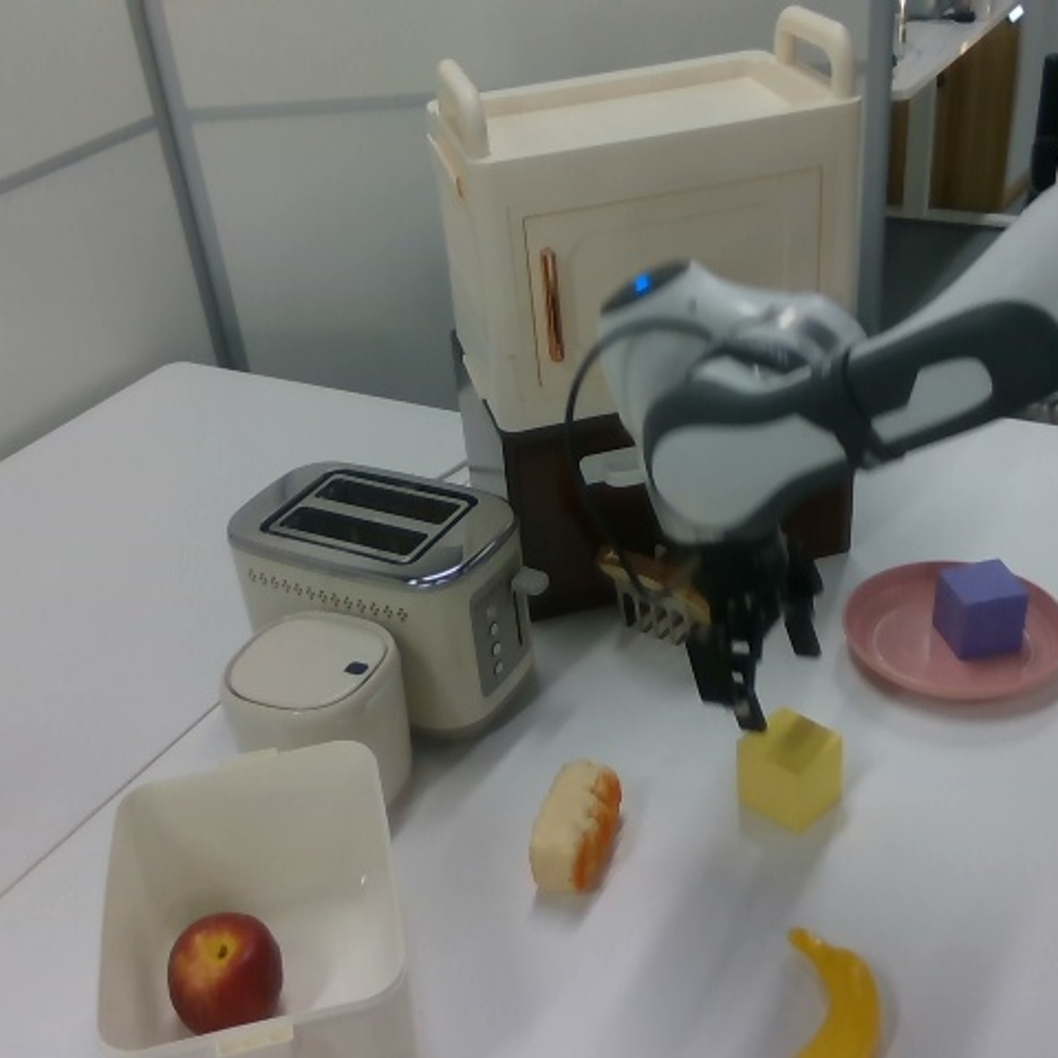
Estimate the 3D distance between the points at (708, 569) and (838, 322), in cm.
20.7
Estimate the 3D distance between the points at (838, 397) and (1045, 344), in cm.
10.8
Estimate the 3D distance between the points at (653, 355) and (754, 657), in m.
0.247
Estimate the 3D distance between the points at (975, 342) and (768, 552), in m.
0.306
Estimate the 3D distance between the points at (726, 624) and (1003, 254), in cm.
37.1
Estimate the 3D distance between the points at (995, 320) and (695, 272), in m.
0.247
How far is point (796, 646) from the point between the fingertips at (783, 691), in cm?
4.4
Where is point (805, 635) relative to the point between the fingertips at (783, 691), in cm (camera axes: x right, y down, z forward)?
2.0, -4.1, 1.4
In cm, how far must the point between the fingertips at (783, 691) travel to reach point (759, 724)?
5.1
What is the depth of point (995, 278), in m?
0.669
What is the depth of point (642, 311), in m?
0.852
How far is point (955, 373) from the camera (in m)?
0.678
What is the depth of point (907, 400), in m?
0.696
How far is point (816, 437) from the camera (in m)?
0.731
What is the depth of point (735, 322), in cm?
84.0
